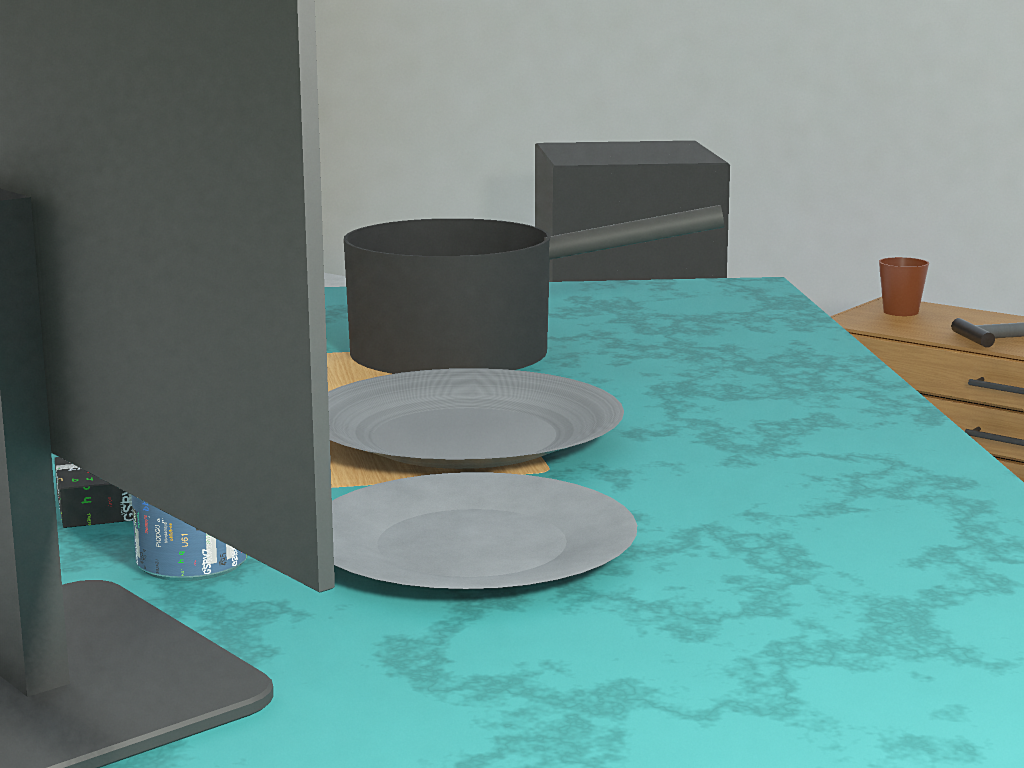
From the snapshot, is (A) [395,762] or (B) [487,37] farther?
(B) [487,37]

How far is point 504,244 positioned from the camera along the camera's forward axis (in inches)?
67.95

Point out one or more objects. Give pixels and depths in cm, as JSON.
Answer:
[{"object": "plate", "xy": [477, 530], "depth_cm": 118.1}]

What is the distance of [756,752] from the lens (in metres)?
0.88

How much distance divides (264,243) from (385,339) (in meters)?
0.89

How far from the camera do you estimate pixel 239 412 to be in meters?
0.74

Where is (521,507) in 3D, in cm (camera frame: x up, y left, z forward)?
(-8.9, -0.7, 122.0)

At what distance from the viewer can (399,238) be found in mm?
1727

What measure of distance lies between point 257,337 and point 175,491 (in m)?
0.12

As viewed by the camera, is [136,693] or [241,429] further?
[136,693]

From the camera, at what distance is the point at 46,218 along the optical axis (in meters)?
0.86

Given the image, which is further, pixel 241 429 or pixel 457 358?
pixel 457 358

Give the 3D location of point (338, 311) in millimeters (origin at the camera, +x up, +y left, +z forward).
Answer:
(79, 188, 1845)

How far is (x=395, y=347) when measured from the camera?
5.202 feet

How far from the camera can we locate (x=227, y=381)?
0.74 metres

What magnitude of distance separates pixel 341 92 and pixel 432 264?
4.05 meters

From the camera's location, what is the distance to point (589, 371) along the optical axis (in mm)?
1602

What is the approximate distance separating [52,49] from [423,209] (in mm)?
4571
